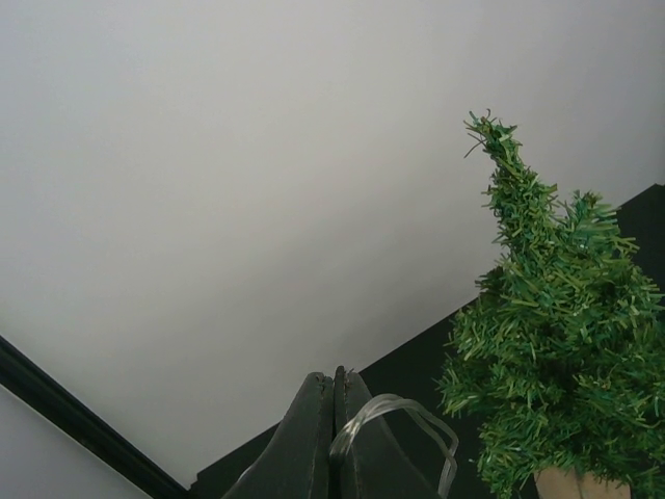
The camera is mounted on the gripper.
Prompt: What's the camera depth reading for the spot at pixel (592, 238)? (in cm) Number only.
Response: 29.1

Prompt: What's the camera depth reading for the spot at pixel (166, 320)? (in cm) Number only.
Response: 59.5

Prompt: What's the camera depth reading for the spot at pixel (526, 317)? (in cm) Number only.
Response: 32.3

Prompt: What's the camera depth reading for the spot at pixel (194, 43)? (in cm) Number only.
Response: 46.9

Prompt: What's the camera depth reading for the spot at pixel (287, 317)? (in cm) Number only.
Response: 66.8

